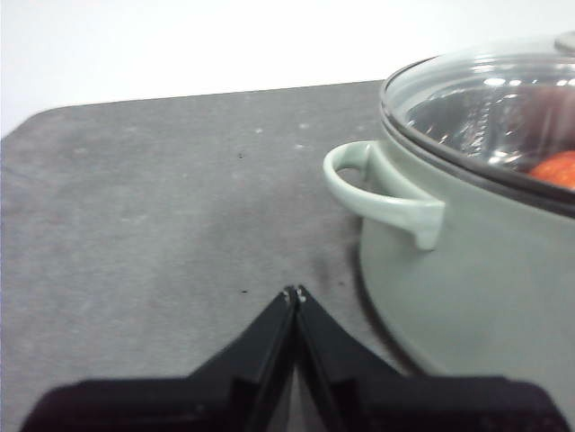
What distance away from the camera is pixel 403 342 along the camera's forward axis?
9.03 inches

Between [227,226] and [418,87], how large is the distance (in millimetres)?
204

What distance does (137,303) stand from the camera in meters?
0.302

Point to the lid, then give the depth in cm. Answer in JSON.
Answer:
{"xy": [490, 100], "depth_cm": 29.6}

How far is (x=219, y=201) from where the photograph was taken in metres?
0.419

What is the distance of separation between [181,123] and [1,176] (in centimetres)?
23.9

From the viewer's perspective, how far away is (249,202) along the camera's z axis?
0.415 meters

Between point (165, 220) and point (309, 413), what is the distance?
1.065 feet

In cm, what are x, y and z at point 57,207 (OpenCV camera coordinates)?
(-24.4, -0.9, 42.3)

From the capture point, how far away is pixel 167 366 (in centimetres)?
25.5

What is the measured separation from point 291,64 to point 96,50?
33.1 centimetres

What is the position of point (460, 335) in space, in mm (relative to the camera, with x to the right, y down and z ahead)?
(76, 55, 189)

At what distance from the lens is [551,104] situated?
0.967 ft

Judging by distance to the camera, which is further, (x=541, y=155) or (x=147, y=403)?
(x=541, y=155)

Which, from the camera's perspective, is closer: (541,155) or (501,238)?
(501,238)

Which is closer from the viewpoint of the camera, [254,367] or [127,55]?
[254,367]

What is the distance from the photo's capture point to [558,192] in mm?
138

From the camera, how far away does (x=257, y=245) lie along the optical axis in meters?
0.354

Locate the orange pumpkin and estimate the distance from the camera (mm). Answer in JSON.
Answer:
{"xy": [557, 170], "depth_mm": 228}
